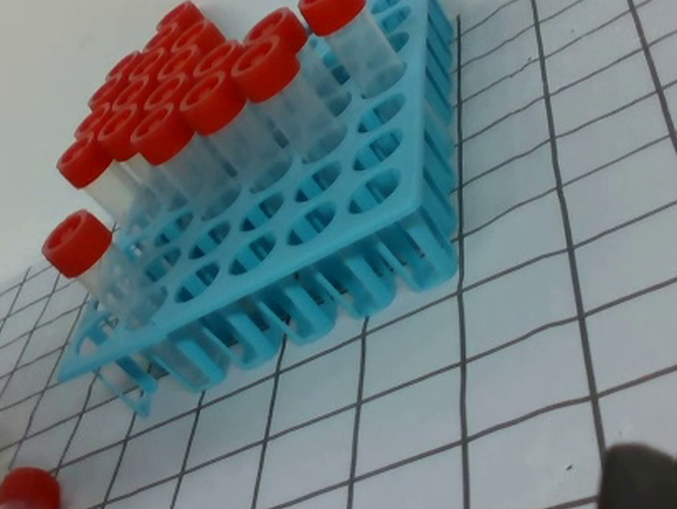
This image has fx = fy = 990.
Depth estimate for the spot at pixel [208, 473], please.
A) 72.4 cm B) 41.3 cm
B
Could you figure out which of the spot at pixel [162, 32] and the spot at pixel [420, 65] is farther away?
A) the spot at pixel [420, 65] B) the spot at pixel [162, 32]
B
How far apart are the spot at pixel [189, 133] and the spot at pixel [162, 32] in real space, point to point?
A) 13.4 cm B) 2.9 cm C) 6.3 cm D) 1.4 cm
A
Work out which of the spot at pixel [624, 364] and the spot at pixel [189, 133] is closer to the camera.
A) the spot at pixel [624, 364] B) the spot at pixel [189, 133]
A
